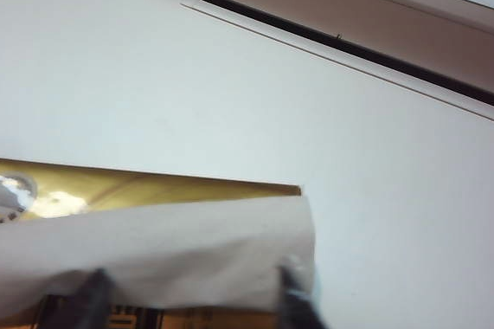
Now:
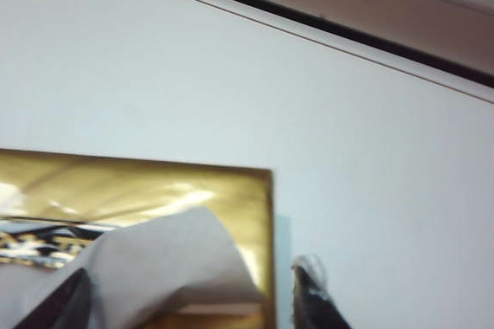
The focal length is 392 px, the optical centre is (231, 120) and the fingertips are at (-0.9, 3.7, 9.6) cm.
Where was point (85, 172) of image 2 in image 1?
[139, 187]
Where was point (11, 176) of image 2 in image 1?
[79, 190]
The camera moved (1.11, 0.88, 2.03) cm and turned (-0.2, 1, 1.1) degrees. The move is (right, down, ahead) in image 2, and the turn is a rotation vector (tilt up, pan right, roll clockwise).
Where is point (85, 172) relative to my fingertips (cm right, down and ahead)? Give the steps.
Same point in image 1: (139, 187)
Lens distortion: small
With the camera's turn undone = (139, 187) rotated by (0.2, -1, -1.1) degrees = (133, 188)
Shift in x = 133 - 85 = 48 px
Pixels from centre = 133 - 231 = -98 px
Depth = (focal length * move right - pixels from centre * move ahead) / shift = (392 * 1.11 - (-98) * 2.03) / 48 = (435.12 - (-198.94)) / 48 = 634.06 / 48 = 13.2 cm
Right of the camera = (x - centre x) * depth / focal length = (85 - 231) * 13.2 / 392 = -4.9 cm
Down from the camera = (y - centre y) * depth / focal length = (172 - 120) * 13.2 / 392 = 1.8 cm
From the fingertips = (right, down, depth) - fingertips = (-4.9, 1.8, 13.2) - (-0.9, 3.7, 9.6) = (-4.0, -1.9, 3.6) cm
Between the fingers? no
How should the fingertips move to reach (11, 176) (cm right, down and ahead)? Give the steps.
Same point in image 1: (79, 190)
Lens distortion: small
With the camera's turn undone = (79, 190) rotated by (0.2, -1, -1.1) degrees = (73, 192)
Shift in x = 73 - 11 = 62 px
Pixels from centre = 73 - 231 = -158 px
Depth = (focal length * move right - pixels from centre * move ahead) / shift = (392 * 1.11 - (-158) * 2.03) / 62 = (435.12 - (-320.74)) / 62 = 755.86 / 62 = 12.2 cm
Right of the camera = (x - centre x) * depth / focal length = (11 - 231) * 12.2 / 392 = -6.8 cm
Down from the camera = (y - centre y) * depth / focal length = (176 - 120) * 12.2 / 392 = 1.7 cm
From the fingertips = (right, down, depth) - fingertips = (-6.8, 1.7, 12.2) - (-0.9, 3.7, 9.6) = (-5.9, -2.0, 2.6) cm
Between the fingers? no
